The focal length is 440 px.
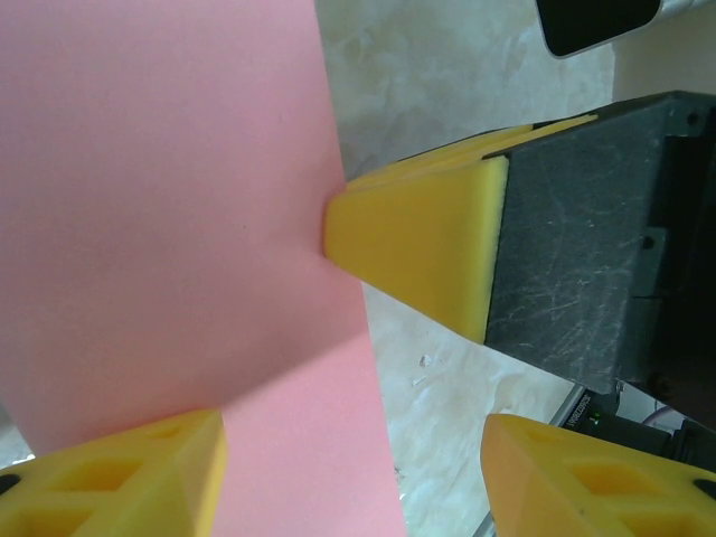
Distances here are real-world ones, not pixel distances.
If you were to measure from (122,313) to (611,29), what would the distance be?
0.426 ft

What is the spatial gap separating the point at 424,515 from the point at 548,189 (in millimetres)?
212

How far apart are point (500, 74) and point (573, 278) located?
18.2cm

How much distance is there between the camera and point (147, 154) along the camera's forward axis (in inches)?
3.05

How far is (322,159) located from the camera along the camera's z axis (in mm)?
99

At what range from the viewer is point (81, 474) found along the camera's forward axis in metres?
0.068

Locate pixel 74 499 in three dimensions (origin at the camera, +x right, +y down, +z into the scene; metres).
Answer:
(-0.037, 0.030, 0.058)

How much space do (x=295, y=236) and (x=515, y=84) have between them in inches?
7.62

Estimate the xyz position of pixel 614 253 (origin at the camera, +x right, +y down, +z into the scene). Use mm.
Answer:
(46, -3, 77)

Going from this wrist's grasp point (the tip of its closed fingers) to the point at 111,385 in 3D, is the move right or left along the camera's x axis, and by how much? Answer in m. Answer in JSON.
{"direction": "left", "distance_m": 0.045}

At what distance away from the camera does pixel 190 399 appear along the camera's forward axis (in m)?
0.090

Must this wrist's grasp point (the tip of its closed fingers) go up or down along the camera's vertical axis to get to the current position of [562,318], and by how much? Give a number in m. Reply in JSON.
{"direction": "up", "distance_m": 0.026}

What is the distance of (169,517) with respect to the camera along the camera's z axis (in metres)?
0.067

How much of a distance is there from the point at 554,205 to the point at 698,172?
0.031m

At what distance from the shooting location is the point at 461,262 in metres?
0.073

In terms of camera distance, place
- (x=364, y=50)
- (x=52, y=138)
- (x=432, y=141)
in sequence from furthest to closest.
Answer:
(x=432, y=141) > (x=364, y=50) > (x=52, y=138)

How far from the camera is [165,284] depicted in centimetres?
8.3

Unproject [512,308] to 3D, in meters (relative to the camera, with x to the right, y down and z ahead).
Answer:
(0.028, 0.006, 0.076)

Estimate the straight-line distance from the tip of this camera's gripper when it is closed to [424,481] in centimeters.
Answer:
15.6

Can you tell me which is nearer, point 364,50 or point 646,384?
point 646,384

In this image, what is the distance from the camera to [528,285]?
0.246 feet

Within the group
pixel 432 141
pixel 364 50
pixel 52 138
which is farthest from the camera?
pixel 432 141

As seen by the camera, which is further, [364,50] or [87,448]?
[364,50]

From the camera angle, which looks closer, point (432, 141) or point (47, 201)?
point (47, 201)

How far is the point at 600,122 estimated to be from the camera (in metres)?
0.071

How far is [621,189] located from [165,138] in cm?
8.0

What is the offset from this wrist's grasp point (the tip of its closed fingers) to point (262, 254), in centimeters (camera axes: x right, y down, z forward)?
(-2.0, -3.8, 0.0)
